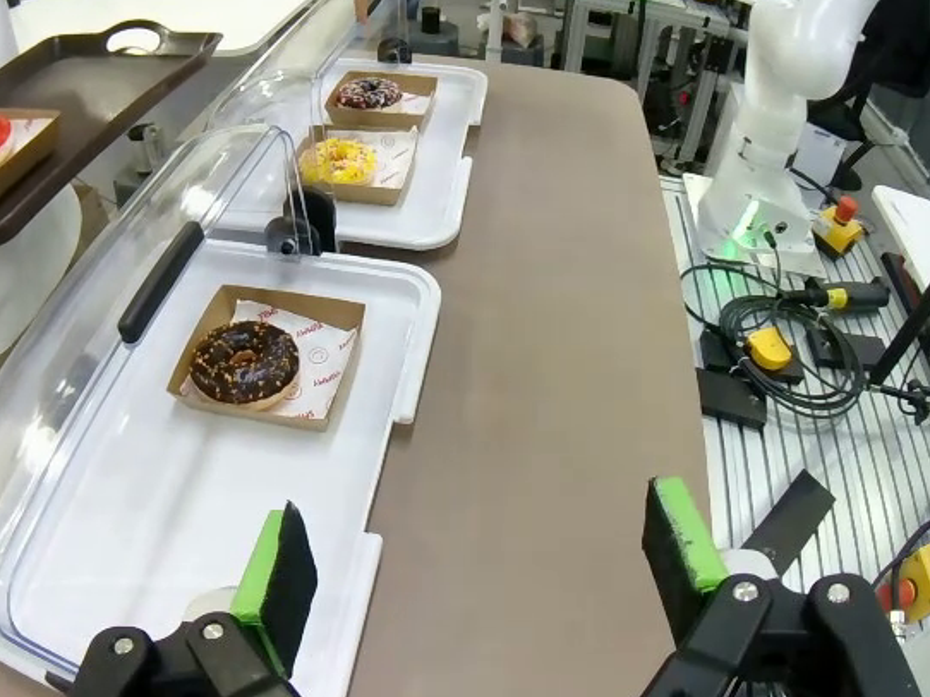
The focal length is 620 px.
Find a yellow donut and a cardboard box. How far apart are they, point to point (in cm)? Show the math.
Yellow donut: at (340, 162), depth ≈ 72.1 cm
Cardboard box: at (337, 313), depth ≈ 56.2 cm
Difference across the image ≈ 18.5 cm
Depth difference = 72.1 − 56.2 = 15.9 cm
Total distance = √(difference across the image² + depth difference²) = √(18.5² + 15.9²) = 24.4 cm
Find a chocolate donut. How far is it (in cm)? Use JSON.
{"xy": [244, 364], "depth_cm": 50.5}
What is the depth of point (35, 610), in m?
0.369
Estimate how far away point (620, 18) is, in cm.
260.4
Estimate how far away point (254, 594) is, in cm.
11.5
